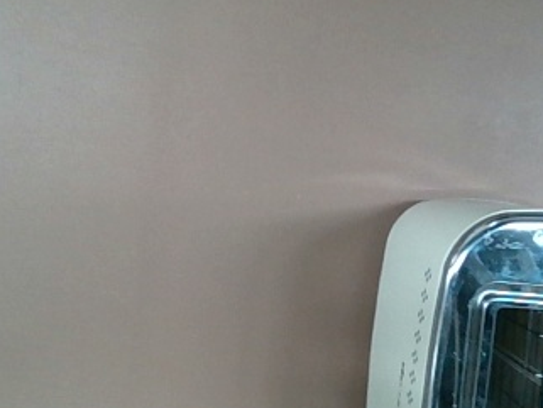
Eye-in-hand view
(1) I want to know how far the spot at pixel (x=63, y=88) is from the camera.
(1) 10 inches
(2) 7 inches
(3) 21 inches
(4) 15 inches
Solution: (3)
(2) From the camera, how far is the spot at pixel (x=173, y=124)?
(1) 31 inches
(2) 14 inches
(3) 21 inches
(4) 45 inches
Solution: (3)
(3) camera to the spot at pixel (x=362, y=68) distance pls
(1) 21 inches
(2) 53 inches
(3) 34 inches
(4) 14 inches
Solution: (1)
(4) Let me know the depth of the spot at pixel (x=92, y=19).
(1) 21 inches
(2) 11 inches
Solution: (1)
(5) Q: distance between the spot at pixel (x=63, y=88) and the spot at pixel (x=362, y=68)?
(1) 10 inches
(2) 5 inches
(3) 19 inches
(4) 39 inches
Solution: (1)
(6) Would you say the spot at pixel (x=391, y=200) lies more than 10 inches from where the camera is?
(1) Yes
(2) No
Solution: (1)
